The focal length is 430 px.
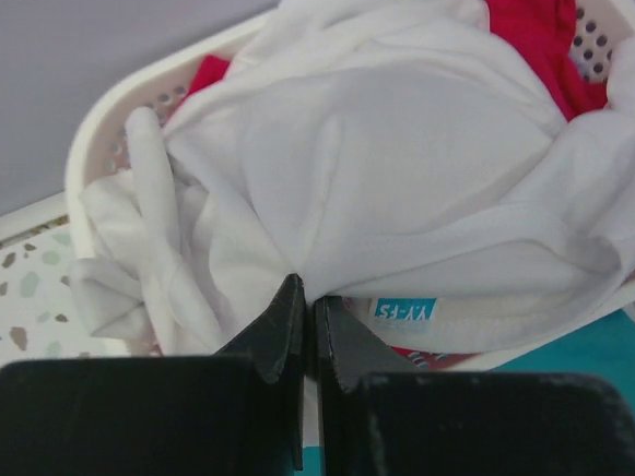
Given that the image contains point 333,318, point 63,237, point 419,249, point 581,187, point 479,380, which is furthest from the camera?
point 63,237

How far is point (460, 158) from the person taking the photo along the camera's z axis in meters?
0.173

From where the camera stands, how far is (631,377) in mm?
272

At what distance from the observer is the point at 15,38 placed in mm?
217

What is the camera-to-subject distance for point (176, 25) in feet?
0.814

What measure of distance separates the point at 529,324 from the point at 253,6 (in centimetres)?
23.0

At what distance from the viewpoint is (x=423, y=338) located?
0.159 meters

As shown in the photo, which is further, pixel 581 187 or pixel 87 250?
pixel 87 250

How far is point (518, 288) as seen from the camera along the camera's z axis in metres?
0.151

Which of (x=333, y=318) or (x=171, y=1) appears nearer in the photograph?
(x=333, y=318)

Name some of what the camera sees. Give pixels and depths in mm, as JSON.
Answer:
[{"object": "small blue label", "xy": [404, 309], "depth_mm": 153}, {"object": "white lattice basket", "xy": [97, 130], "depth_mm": 258}, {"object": "white t-shirt", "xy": [395, 153], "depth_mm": 170}, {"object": "red-pink t-shirt", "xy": [537, 32], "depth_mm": 278}]

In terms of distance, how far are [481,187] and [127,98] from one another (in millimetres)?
214

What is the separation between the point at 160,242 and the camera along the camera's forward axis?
0.201 meters

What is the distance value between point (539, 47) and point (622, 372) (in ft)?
0.710

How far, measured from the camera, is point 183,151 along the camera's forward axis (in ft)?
0.704

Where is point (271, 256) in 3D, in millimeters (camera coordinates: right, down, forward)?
(-17, 7, 161)

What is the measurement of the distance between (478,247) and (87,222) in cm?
21.4

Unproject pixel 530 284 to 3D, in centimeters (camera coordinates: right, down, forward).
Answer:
(7.5, 1.6, 15.2)
